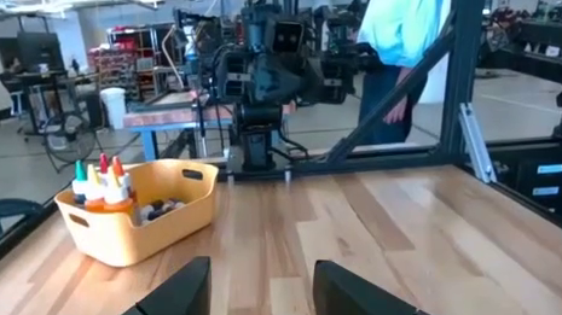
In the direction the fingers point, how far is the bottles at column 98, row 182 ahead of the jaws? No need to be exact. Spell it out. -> thirty-six centimetres
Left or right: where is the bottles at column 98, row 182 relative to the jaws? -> left
